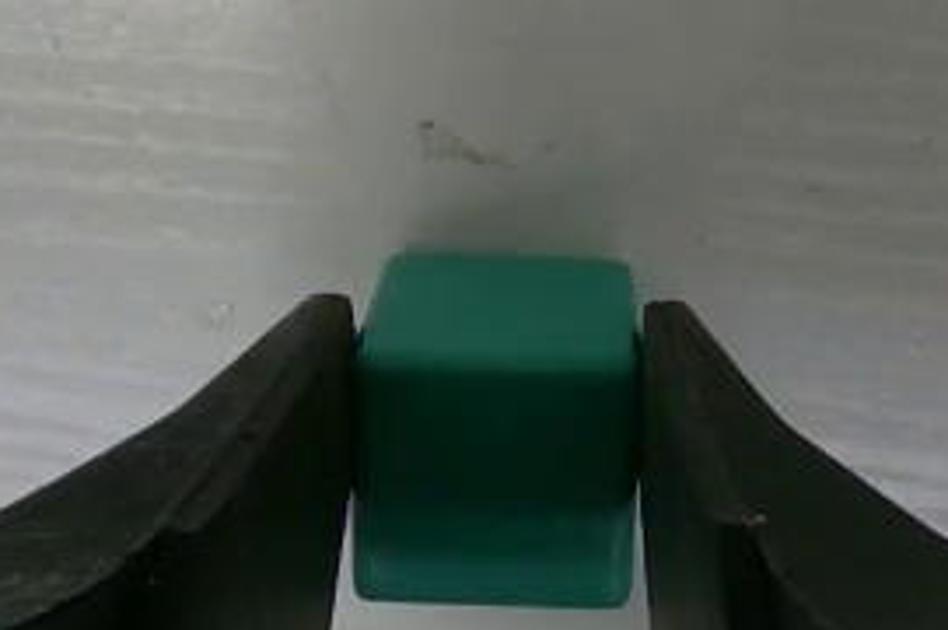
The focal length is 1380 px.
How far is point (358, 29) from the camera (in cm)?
16.0
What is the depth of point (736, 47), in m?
0.162
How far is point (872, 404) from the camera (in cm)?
17.5
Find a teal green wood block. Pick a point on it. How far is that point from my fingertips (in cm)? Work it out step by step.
Where the fingertips would meet: pixel (495, 331), depth ~ 14.9 cm
Teal green wood block: pixel (498, 365), depth ~ 13.6 cm
Forward = object depth - fingertip depth = 13.6 - 14.9 = -1.3 cm
Right of the fingertips ~ 0.1 cm
Down from the fingertips ~ 0.2 cm
Distance = sqrt(forward**2 + right**2 + down**2) = sqrt((-1.3)**2 + 0.1**2 + 0.2**2) = 1.3 cm
